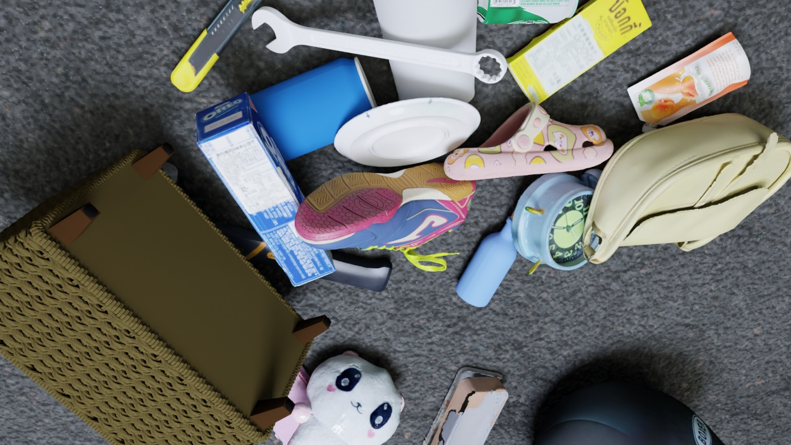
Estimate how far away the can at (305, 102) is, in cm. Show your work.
Edge pixels: (265, 127), (369, 85)
Physical size across the view ≈ 12.0 cm
Size in the image = √((369 − 265)² + (127 − 85)²) = 112 px
Focal length ≈ 570 px
Distance from the camera = focal length × physical size / size in the image = 570 × 12.0 / 112 = 61.1 cm
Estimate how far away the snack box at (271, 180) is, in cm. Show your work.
Edge pixels: (215, 104), (313, 280)
Physical size across the view ≈ 21.0 cm
Size in the image = √((313 − 215)² + (280 − 104)²) = 201 px
Distance from the camera = focal length × physical size / size in the image = 570 × 21.0 / 201 = 59.6 cm
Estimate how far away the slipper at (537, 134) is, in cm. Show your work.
Edge pixels: (443, 161), (613, 145)
Physical size across the view ≈ 19.1 cm
Size in the image = √((613 − 443)² + (161 − 145)²) = 171 px
Distance from the camera = focal length × physical size / size in the image = 570 × 19.1 / 171 = 63.7 cm
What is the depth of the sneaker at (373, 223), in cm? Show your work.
Edge pixels: (313, 191), (461, 223)
Physical size across the view ≈ 16.6 cm
Size in the image = √((461 − 313)² + (223 − 191)²) = 151 px
Distance from the camera = focal length × physical size / size in the image = 570 × 16.6 / 151 = 62.7 cm
